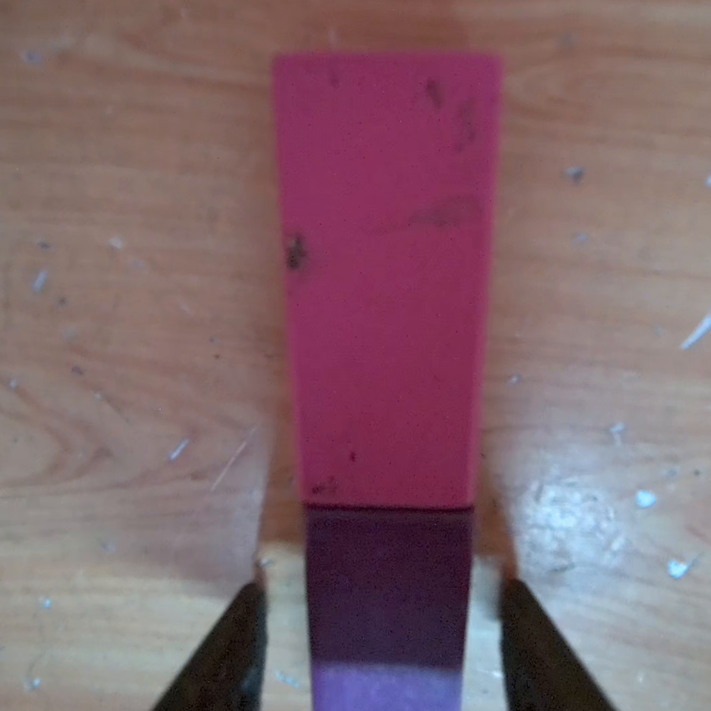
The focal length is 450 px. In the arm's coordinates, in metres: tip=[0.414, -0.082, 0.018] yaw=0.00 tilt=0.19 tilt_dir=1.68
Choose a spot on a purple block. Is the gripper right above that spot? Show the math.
Purple block: at (386, 630)
Going straight down, the gripper lands at: (383, 604)
Gap right in the picture ≈ 0.000 m
Gap up in the picture ≈ 0.009 m (as if seen from straight overhead; perspective puts the point's pixel below the landing spot)
Picture right, in the arm's axes = (cos(yaw), sin(yaw)) = (cos(0.00), sin(0.00)) = (1.000, 0.000)
Picture up, in the arm's axes = (-sin(yaw), cos(yaw)) = (0.000, 1.000)
Move = gap right × picture right + gap up × picture up = 0.000 × (1.000, 0.000) + 0.009 × (0.000, 1.000) = (0.000, 0.009) m
Target = tip + move = (0.414, -0.082) + (0.000, 0.009) = (0.414, -0.073) m
Distance to move = √(0.000² + 0.009²) = 0.009 m
Lined up (within 0.02 m)? 0.009 < 0.02, so yes
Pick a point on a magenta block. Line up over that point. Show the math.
Magenta block: at (386, 272)
Going straight down, the gripper lands at: (383, 604)
Gap right in the picture ≈ 0.000 m
Gap up in the picture ≈ 0.067 m
Picture right, in the arm's axes = (cos(yaw), sin(yaw)) = (cos(0.00), sin(0.00)) = (1.000, 0.000)
Picture up, in the arm's axes = (-sin(yaw), cos(yaw)) = (0.000, 1.000)
Move = gap right × picture right + gap up × picture up = 0.000 × (1.000, 0.000) + 0.067 × (0.000, 1.000) = (0.000, 0.067) m
Target = tip + move = (0.414, -0.082) + (0.000, 0.067) = (0.414, -0.015) m
Distance to move = √(0.000² + 0.067²) = 0.067 m
Lined up before moving (within 0.02 m)? 0.067 ≥ 0.02, so no
